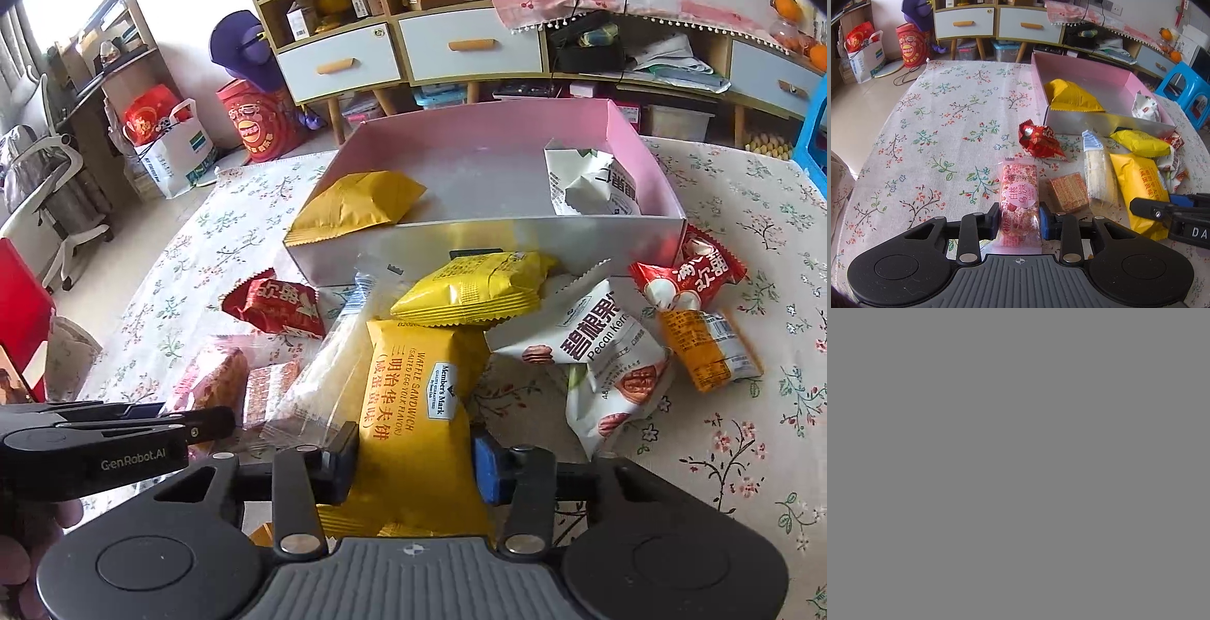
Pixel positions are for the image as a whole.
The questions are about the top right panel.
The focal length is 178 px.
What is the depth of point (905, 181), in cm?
17.8
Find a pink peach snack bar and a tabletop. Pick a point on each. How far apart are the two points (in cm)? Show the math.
Pink peach snack bar: pixel (1019, 202), depth ≈ 14.0 cm
Tabletop: pixel (937, 142), depth ≈ 21.6 cm
Difference in the image plane ≈ 12.4 cm
Depth difference = 21.6 - 14.0 = 7.6 cm
Distance = √(difference in the image plane² + depth difference²) = √(12.4² + 7.6²) = 14.5 cm
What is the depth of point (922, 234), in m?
0.079
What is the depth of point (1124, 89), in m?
0.357
